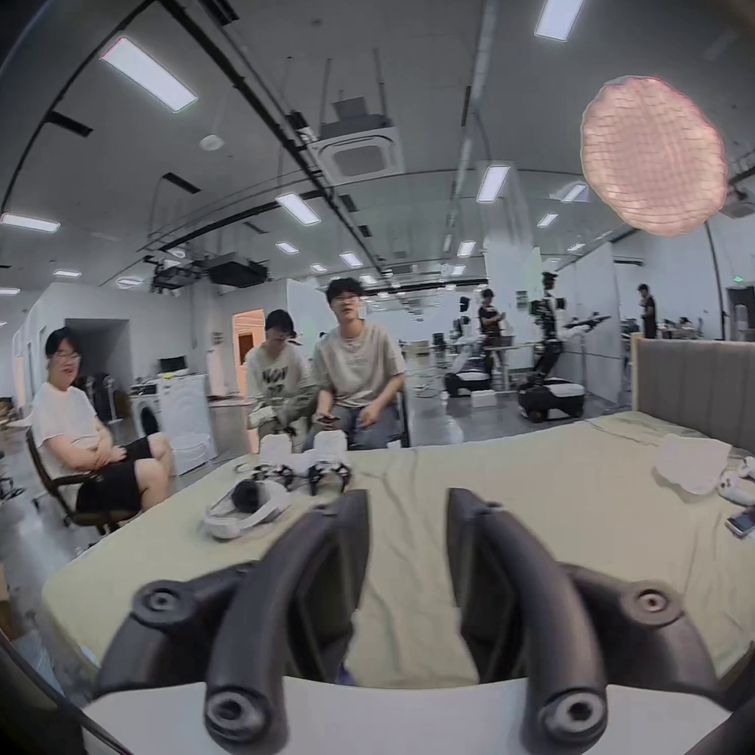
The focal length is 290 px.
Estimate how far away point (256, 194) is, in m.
4.808
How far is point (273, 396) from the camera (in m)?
1.901
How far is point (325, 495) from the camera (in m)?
0.819
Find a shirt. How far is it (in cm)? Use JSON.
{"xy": [356, 368], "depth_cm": 161.6}
